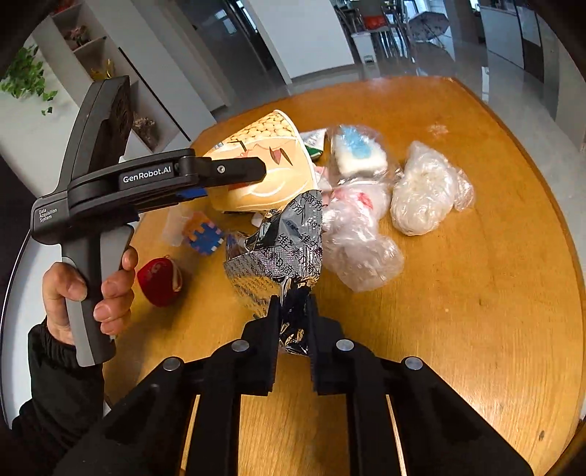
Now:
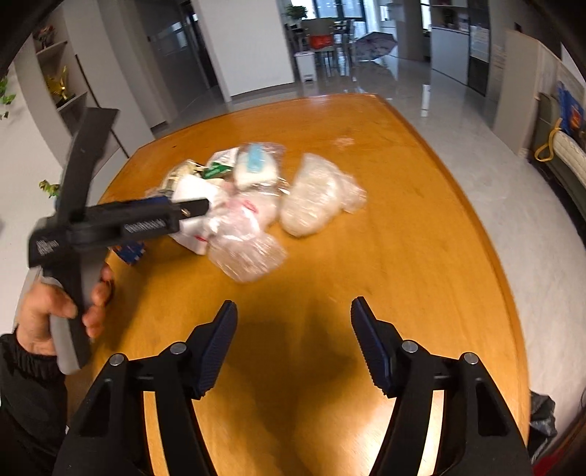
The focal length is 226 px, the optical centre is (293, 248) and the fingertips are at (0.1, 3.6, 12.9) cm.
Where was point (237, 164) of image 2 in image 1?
[337, 148]
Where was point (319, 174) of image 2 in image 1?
[435, 167]
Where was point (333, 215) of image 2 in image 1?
[445, 213]
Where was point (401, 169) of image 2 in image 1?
[497, 164]
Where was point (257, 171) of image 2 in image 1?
[364, 157]
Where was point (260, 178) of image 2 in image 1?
[369, 166]
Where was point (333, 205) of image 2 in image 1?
[447, 203]
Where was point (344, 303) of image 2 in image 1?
[460, 317]
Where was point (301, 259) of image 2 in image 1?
[414, 262]
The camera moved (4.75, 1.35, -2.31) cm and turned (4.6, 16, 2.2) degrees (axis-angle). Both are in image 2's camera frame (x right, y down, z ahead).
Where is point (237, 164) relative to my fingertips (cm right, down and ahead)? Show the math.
Match in image 1: (337, 148)
Lens distortion: too large to triangulate
Estimated depth ≈ 26.7 cm
Right of the camera ≈ -7.2 cm
Down from the camera ≈ -10.7 cm
Offset = (right, down, depth) − fingertips = (-7.2, -10.7, 26.7) − (0.1, 3.6, 12.9) = (-7.3, -14.3, 13.8) cm
If I closed now, would that point be between the fingertips? no
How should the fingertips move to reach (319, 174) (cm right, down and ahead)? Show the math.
Match in image 1: (435, 167)
Lens distortion: too large to triangulate
Estimated depth ≈ 23.1 cm
Right of the camera ≈ 2.8 cm
Down from the camera ≈ -8.0 cm
Offset = (right, down, depth) − fingertips = (2.8, -8.0, 23.1) − (0.1, 3.6, 12.9) = (2.7, -11.6, 10.2) cm
If I closed now, would that point be between the fingertips? no
